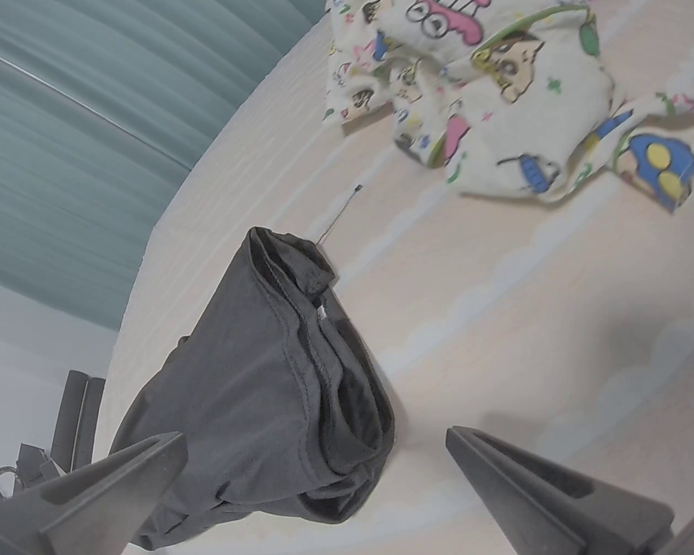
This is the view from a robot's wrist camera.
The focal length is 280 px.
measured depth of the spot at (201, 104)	122 centimetres.
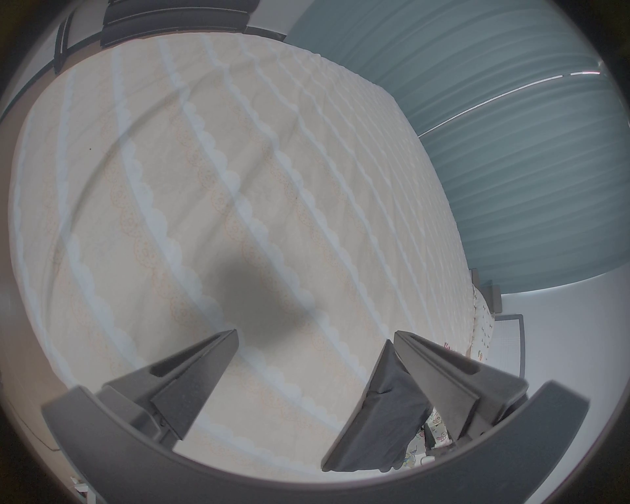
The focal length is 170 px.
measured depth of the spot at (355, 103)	37 centimetres.
